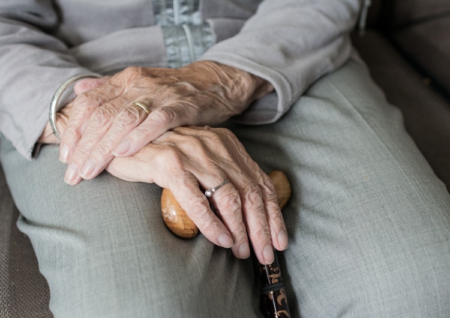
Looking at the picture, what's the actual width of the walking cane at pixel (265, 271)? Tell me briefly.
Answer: 100mm wide.
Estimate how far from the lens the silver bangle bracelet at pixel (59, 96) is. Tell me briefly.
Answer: Maybe 532mm.
